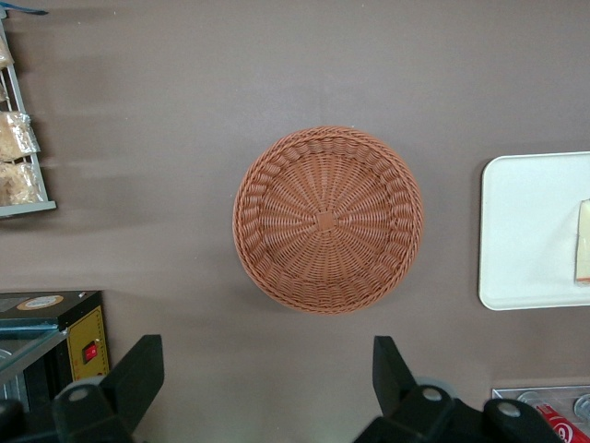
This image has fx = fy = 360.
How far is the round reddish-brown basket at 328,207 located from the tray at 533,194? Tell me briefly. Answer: 34.4 centimeters or so.
